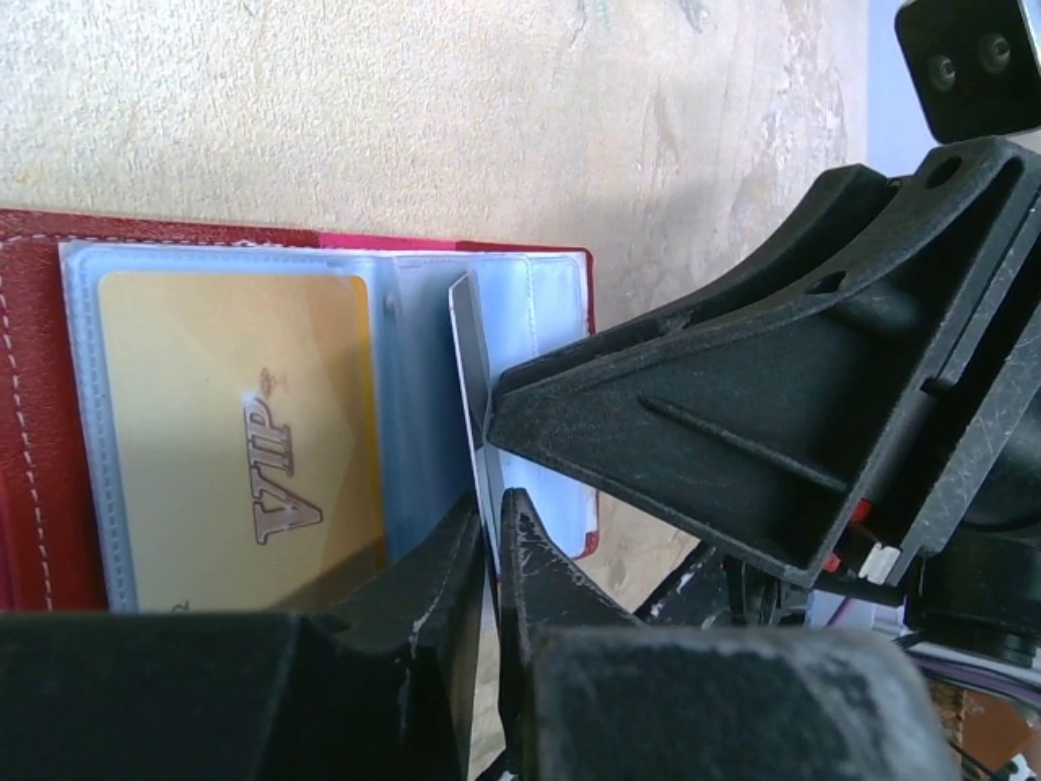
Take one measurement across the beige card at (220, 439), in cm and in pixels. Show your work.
True size: about 5.1 cm
Edges: (118, 446), (375, 430)
Apparent size = sqrt((375 - 118)^2 + (446 - 430)^2) = 257 px
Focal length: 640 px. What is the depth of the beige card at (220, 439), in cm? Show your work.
Distance = focal length * true size / apparent size = 640 * 5.1 / 257 = 12.7 cm
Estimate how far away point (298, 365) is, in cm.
12.6
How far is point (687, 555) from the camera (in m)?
0.31
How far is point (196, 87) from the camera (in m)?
0.12
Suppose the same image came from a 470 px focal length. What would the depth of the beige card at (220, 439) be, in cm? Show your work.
Distance = focal length * true size / apparent size = 470 * 5.1 / 257 = 9.3 cm
